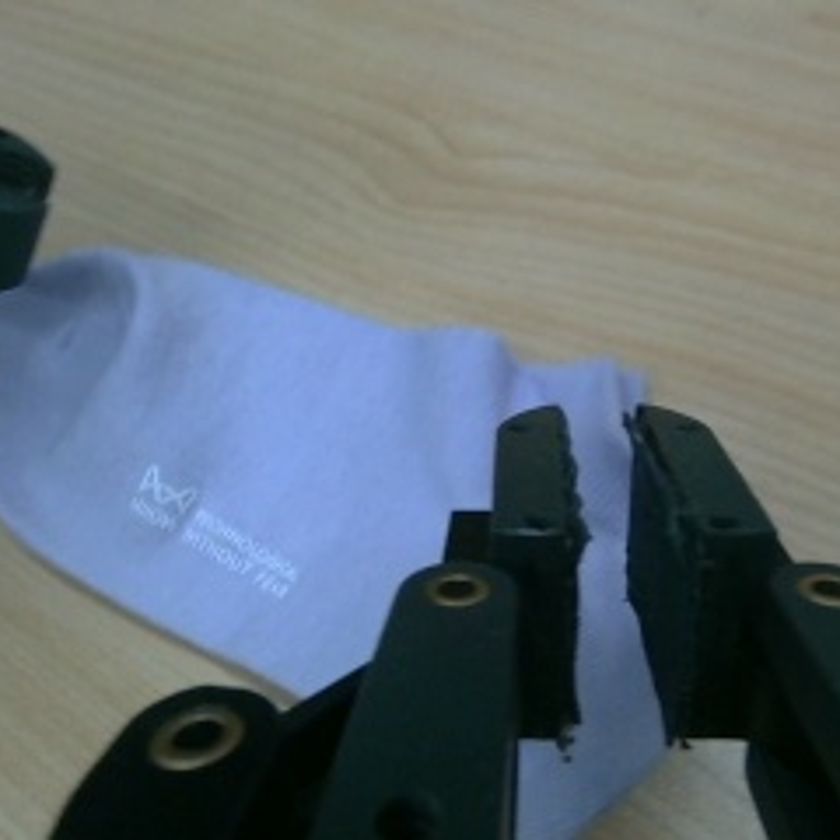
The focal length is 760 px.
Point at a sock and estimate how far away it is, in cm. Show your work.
Pixel: (229, 439)
Opposite edges: (241, 662), (431, 332)
Span in pixels = sqrt((431 - 241)**2 + (662 - 332)**2) = 381 px
Physical span ~ 8.4 cm
Distance from the camera = focal length * physical span / span in pixels = 760 * 8.4 / 381 = 16.8 cm
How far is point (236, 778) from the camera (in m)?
0.052
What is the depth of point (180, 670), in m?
0.151
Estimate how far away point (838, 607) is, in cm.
6.8
